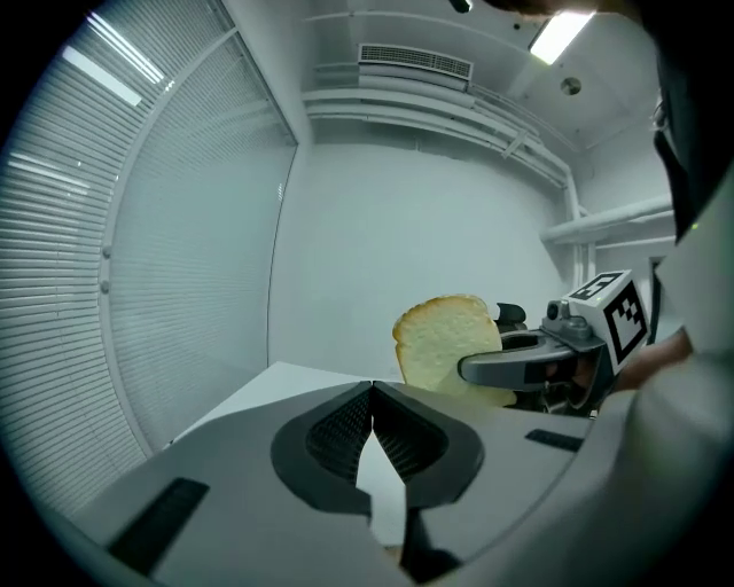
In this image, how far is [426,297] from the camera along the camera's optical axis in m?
1.410

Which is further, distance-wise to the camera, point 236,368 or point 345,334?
point 345,334

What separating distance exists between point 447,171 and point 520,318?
152.4cm

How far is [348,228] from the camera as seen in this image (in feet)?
4.605

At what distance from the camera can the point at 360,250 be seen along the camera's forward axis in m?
1.405

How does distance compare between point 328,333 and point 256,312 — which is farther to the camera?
point 328,333

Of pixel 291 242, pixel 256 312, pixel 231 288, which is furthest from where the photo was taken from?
pixel 291 242

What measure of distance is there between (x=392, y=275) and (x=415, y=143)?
1.399 meters

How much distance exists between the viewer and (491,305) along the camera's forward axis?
1.410 metres

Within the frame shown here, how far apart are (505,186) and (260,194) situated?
7.497 ft

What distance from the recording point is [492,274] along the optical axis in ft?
4.616

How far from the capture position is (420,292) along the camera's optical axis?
4.623ft

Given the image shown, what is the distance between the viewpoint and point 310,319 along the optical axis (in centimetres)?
140.4

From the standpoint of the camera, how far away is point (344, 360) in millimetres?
1408

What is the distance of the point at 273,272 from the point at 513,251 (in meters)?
2.197

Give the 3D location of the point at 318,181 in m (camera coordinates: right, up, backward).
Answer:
(-0.459, 1.032, -1.401)

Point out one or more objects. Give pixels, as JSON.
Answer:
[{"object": "slice", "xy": [445, 342]}]

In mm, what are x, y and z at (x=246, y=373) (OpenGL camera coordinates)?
(-837, -548, -981)
